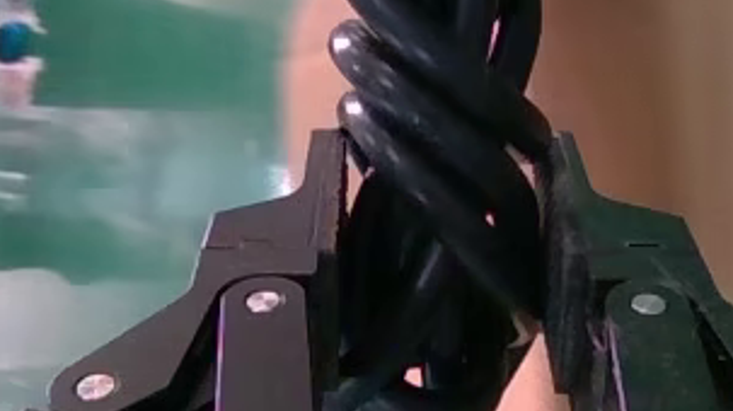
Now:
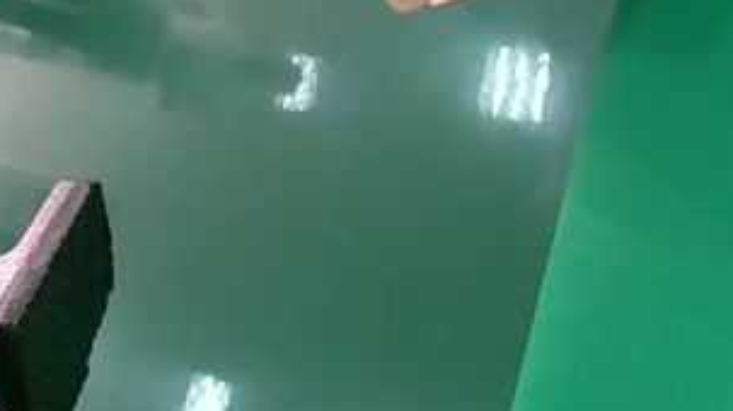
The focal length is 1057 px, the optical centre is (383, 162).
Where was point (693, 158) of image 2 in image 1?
out of view
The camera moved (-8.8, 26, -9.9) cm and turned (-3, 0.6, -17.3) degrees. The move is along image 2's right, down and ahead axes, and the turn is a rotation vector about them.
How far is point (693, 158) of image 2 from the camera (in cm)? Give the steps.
Match in image 1: out of view, so can't triangulate
Depth ~ 39.0 cm
